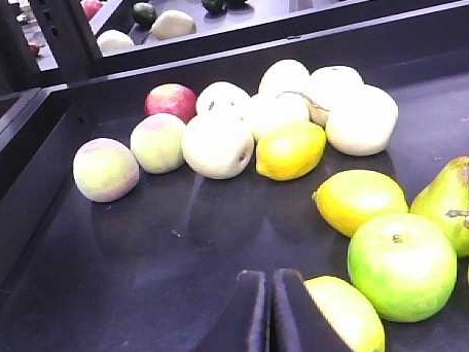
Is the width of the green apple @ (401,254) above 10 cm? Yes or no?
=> No.
